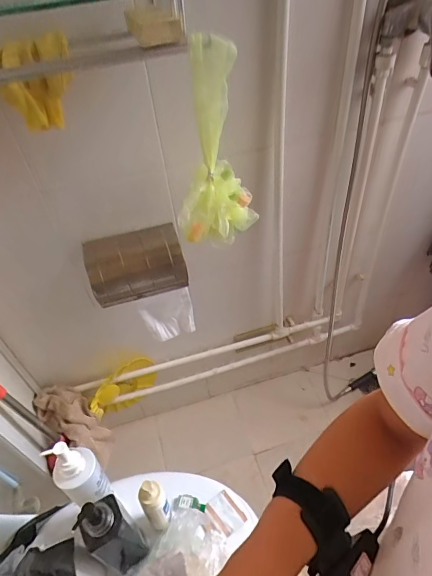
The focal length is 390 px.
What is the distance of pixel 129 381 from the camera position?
1.284 metres

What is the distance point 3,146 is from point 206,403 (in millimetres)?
1112

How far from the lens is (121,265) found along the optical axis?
0.831m

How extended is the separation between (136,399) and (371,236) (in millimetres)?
1024

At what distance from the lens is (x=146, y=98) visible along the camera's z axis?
2.240ft

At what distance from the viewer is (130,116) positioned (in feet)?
2.456

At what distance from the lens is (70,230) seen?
1.060 metres

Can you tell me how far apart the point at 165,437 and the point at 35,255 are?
783 mm

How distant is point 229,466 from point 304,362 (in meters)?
0.528

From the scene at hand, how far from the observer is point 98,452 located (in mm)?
1177

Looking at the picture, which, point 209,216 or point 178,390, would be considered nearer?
point 209,216

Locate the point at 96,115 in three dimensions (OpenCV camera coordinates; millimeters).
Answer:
(-242, -351, 792)

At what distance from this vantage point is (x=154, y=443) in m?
1.382

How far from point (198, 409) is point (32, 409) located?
0.623 metres

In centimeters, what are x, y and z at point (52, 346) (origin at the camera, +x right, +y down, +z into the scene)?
(-53.0, 19.1, 126.2)

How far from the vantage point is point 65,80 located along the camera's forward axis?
1.858 ft

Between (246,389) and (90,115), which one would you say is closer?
(90,115)

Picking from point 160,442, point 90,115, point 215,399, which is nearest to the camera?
point 90,115

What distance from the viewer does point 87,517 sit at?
601mm

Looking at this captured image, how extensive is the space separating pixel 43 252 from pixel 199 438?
87.2 centimetres

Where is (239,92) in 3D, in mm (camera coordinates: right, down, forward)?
(47, -393, 785)

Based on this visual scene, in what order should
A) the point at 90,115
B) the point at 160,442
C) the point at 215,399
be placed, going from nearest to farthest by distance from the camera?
the point at 90,115 < the point at 160,442 < the point at 215,399

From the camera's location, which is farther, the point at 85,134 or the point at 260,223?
the point at 260,223
